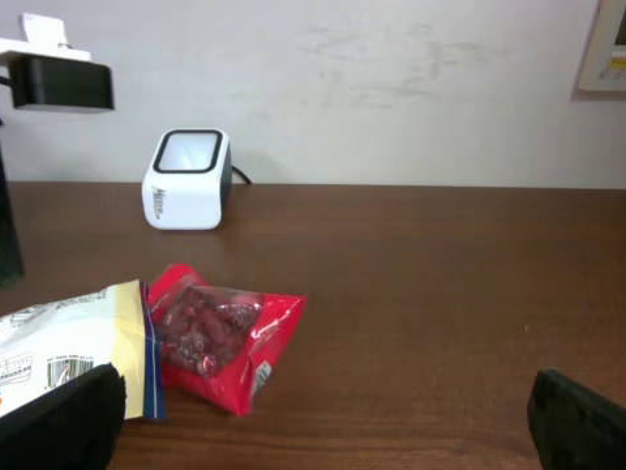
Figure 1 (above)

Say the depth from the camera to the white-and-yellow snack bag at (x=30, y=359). 9.7 in
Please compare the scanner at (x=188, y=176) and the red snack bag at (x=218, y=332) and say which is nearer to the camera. The red snack bag
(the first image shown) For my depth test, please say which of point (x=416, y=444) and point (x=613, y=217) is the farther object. Point (x=613, y=217)
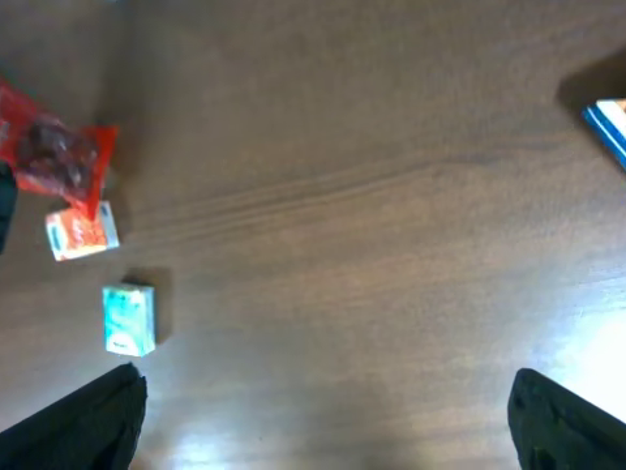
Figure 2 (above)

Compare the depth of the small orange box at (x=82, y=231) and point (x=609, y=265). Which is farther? The small orange box at (x=82, y=231)
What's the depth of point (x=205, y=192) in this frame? 18.0 in
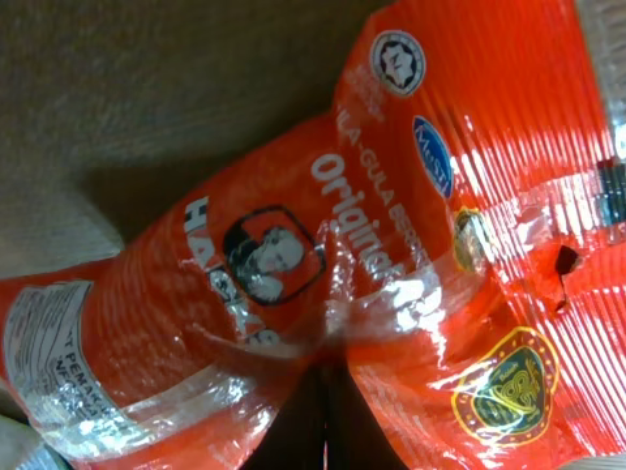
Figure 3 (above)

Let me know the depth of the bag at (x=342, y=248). 3.2 in
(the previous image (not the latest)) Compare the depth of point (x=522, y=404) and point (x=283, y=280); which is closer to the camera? Point (x=522, y=404)
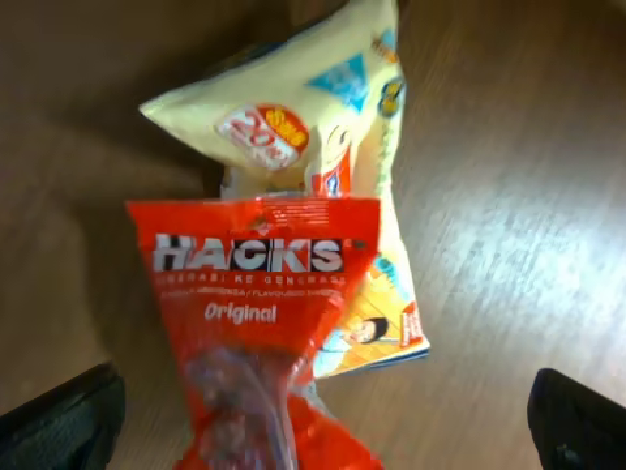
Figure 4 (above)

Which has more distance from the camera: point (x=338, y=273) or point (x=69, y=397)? Point (x=338, y=273)
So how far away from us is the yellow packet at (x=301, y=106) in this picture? 7.2 in
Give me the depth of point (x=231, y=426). 7.7 in
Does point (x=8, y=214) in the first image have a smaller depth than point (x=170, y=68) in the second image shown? Yes
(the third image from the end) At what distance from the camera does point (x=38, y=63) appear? 19.8 in
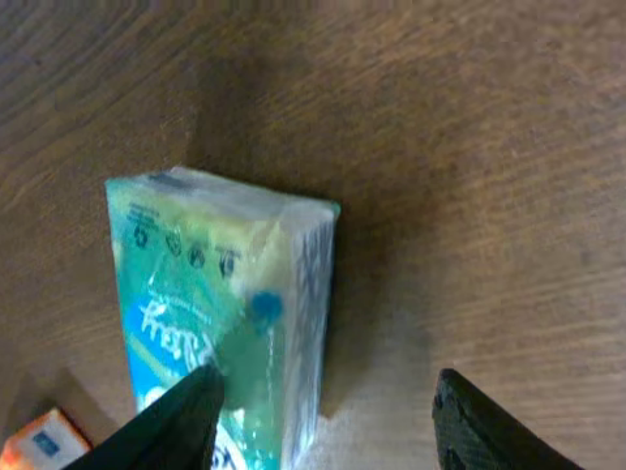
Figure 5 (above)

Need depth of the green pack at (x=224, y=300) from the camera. 3.4 in
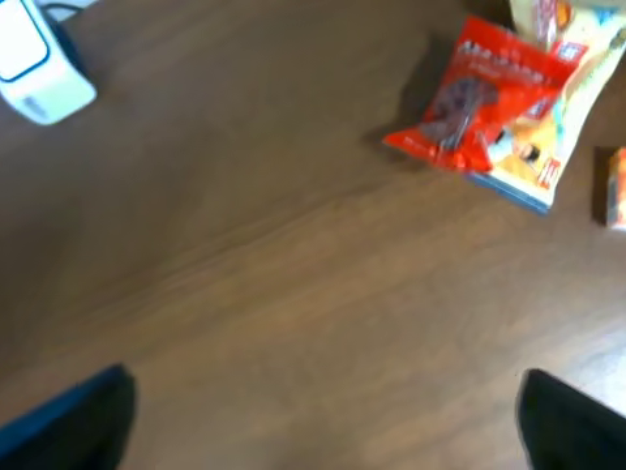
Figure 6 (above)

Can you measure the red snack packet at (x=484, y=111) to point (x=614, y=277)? 7.9 in
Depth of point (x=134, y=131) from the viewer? 21.0 in
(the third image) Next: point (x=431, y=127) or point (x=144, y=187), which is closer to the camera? Point (x=431, y=127)
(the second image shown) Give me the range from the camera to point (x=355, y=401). 17.1 in
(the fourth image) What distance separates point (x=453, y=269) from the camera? 11.3 in
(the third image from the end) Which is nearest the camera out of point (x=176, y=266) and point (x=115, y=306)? Point (x=176, y=266)
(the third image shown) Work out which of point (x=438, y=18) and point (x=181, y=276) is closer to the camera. Point (x=438, y=18)
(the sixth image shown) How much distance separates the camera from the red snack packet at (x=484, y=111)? 14.7 in
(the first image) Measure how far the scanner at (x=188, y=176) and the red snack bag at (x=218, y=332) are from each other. 9.6 in
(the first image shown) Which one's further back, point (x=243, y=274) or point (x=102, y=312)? Point (x=243, y=274)
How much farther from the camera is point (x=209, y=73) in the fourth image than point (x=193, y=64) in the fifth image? 5.4 in
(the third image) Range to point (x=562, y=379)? 3.8 in
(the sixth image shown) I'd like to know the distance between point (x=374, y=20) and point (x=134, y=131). 12.7 in
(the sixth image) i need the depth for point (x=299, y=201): 18.5 in
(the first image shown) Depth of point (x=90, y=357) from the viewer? 9.9 in
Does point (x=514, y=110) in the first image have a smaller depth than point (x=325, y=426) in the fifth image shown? No
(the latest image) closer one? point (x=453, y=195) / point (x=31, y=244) Point (x=453, y=195)
